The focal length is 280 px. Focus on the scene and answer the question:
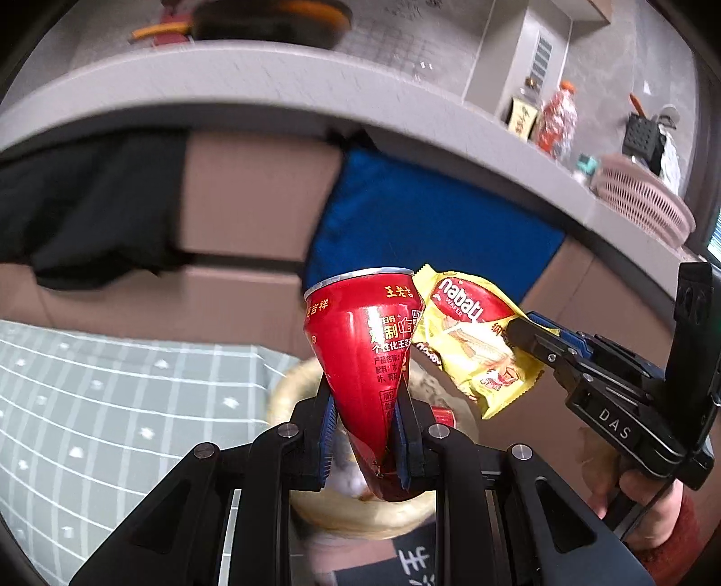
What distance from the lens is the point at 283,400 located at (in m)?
0.283

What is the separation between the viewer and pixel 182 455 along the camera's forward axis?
8.14 inches

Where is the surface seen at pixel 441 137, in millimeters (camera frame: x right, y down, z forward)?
(75, -157, 218)

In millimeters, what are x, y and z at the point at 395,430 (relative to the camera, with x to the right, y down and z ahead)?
(11, 41, 85)

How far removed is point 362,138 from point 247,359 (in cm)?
29.2

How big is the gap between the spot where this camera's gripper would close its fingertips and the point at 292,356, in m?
0.267

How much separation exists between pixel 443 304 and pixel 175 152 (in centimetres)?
26.0

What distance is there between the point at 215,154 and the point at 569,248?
1.687ft

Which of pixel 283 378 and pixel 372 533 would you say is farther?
pixel 283 378

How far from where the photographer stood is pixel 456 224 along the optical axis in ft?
0.992

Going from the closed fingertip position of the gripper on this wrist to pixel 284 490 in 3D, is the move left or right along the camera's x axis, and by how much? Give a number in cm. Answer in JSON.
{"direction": "left", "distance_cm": 1.9}

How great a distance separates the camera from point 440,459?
6.7 centimetres

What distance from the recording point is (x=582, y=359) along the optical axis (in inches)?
4.47

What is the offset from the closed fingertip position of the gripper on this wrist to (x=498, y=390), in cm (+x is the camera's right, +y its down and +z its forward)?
(8.9, 2.0, 2.7)

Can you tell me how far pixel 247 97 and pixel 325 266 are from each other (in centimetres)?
18.8

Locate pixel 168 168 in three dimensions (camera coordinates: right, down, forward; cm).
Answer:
(-17.4, -12.3, 18.3)

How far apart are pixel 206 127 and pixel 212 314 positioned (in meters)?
0.218

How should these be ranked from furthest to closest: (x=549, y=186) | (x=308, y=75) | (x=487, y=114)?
(x=487, y=114), (x=549, y=186), (x=308, y=75)

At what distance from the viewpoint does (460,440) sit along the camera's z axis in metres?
0.072

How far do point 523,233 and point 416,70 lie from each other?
64.7 centimetres

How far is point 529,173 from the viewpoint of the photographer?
0.837 ft

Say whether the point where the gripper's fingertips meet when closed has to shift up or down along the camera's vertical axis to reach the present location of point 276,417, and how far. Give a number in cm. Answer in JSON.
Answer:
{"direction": "down", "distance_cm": 8.3}

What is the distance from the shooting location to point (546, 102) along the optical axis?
0.423 meters

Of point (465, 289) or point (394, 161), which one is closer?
point (465, 289)

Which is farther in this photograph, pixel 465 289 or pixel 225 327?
pixel 225 327

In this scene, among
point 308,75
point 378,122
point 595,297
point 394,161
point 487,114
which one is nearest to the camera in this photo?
point 308,75

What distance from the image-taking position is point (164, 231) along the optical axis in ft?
0.665
